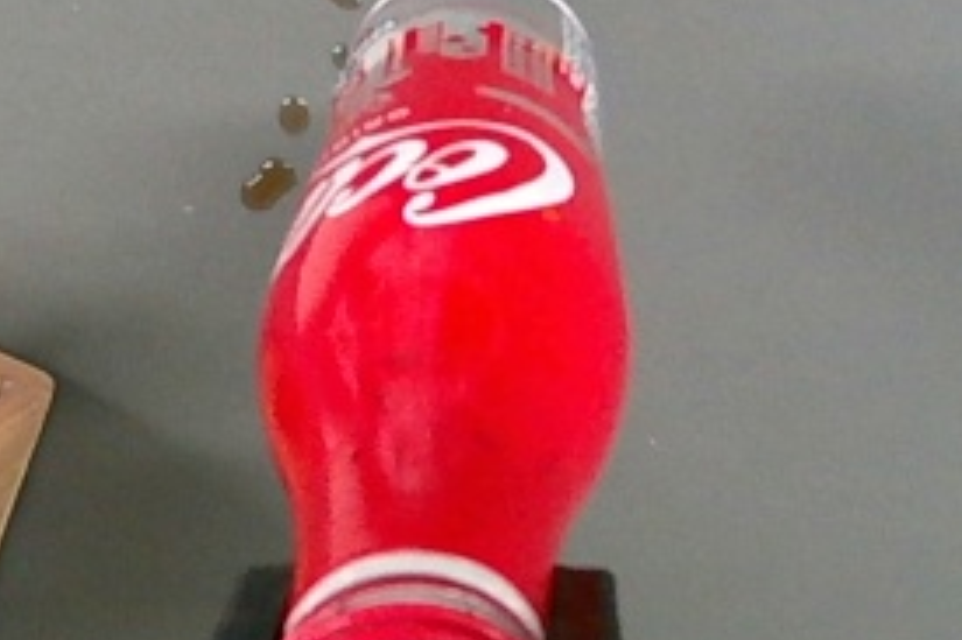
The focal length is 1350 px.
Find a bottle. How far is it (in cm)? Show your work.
Pixel: (449, 330)
Edge pixels: (274, 444), (610, 444)
Size in the image = 610 - 274 = 336 px
Real size ≈ 4.0 cm
Depth = focal length · real size / size in the image = 1350 · 4.0 / 336 = 16.1 cm
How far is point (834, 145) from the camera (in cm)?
47.4
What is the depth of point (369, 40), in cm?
22.6
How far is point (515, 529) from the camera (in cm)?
14.1
